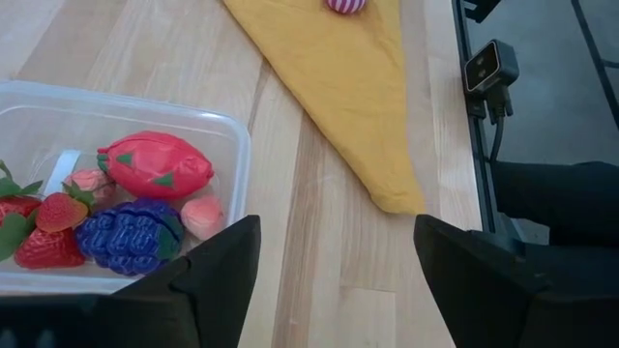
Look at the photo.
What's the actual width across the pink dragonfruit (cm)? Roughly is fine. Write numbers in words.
four centimetres

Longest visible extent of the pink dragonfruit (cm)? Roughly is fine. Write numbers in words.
eight centimetres

